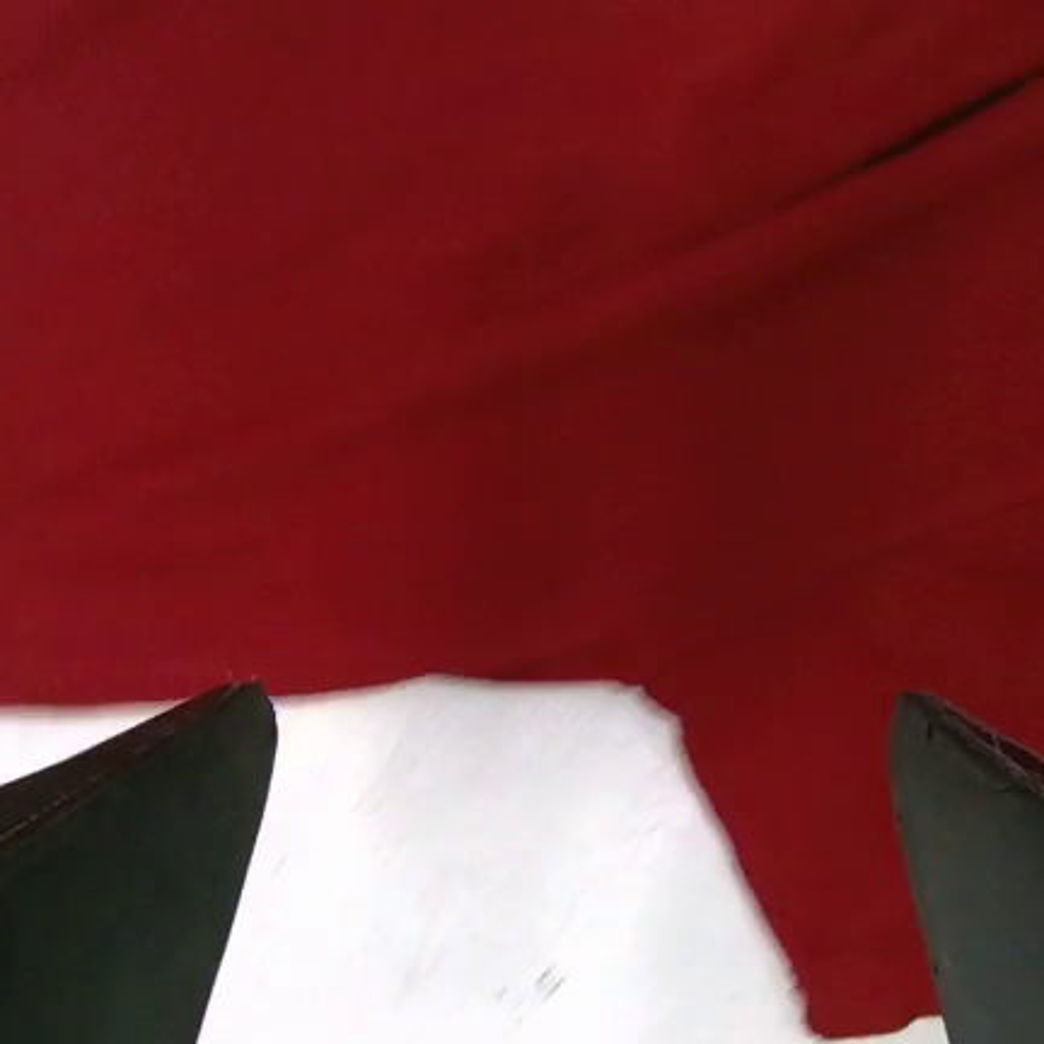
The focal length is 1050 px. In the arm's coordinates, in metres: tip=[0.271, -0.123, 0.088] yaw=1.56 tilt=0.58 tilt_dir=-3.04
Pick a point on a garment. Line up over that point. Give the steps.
Garment: pixel (786, 361)
Spot straight below the gripper: (614, 573)
Gap right in the picture ≈ 0.033 m
Gap up in the picture ≈ 0.042 m
Picture right, in the arm's axes = (cos(yaw), sin(yaw)) = (cos(1.56), sin(1.56)) = (0.011, 1.000)
Picture up, in the arm's axes = (-sin(yaw), cos(yaw)) = (-1.000, 0.011)
Move = gap right × picture right + gap up × picture up = 0.033 × (0.011, 1.000) + 0.042 × (-1.000, 0.011) = (-0.042, 0.033) m
Target = tip + move = (0.271, -0.123) + (-0.042, 0.033) = (0.229, -0.090) m
Length of the move = √((-0.042)² + 0.033²) = 0.053 m
Lined up before moving (within 0.02 m)? 0.053 ≥ 0.02, so no
